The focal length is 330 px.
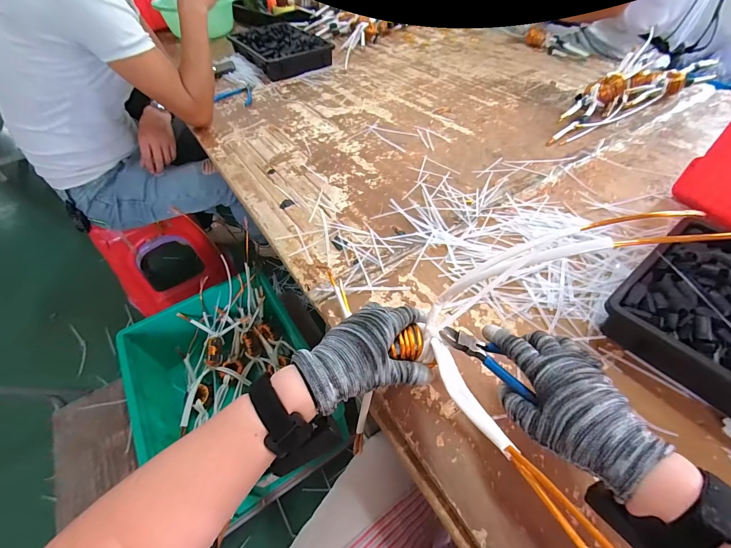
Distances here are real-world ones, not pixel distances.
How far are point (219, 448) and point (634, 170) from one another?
843 millimetres

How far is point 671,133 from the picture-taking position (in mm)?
753

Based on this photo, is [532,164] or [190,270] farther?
[190,270]

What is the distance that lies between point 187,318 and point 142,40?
683mm

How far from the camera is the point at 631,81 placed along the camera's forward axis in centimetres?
83.5

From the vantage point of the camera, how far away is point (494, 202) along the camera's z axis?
0.617m

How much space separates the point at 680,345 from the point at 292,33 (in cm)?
135.5

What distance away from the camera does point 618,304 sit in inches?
15.93

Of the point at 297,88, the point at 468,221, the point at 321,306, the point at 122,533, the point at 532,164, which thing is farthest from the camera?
the point at 297,88

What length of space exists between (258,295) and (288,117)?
0.533m

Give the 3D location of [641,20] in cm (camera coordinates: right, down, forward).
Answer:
(84.8, -78.0, 102.8)

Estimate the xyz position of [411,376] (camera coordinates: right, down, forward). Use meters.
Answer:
(0.046, 0.103, 0.334)

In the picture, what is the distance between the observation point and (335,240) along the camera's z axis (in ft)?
1.889

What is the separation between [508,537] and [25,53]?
1199 mm

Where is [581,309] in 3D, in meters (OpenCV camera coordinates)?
(0.302, 0.050, 0.469)

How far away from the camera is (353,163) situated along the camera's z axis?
2.414 ft

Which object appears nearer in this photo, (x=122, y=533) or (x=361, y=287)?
(x=122, y=533)

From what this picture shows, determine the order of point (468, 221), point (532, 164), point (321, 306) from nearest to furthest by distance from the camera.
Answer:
point (321, 306), point (468, 221), point (532, 164)

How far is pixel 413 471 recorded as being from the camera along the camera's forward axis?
37.3 cm

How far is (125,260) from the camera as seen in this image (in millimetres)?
1098

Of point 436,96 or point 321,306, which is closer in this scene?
point 321,306

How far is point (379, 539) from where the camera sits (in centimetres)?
44.7

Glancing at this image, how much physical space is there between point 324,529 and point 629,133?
38.85 inches
